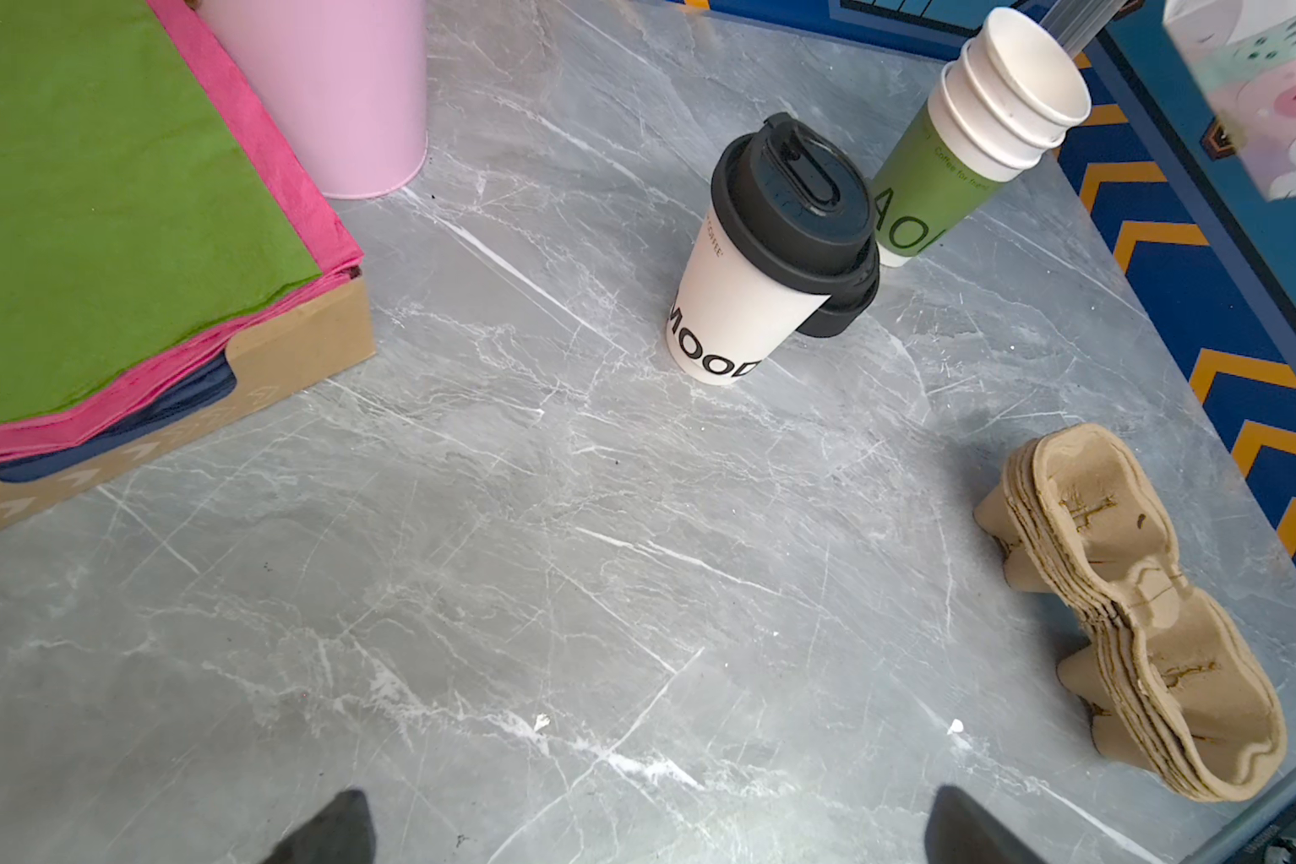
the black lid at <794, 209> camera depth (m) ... 0.261
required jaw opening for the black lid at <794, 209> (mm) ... 85
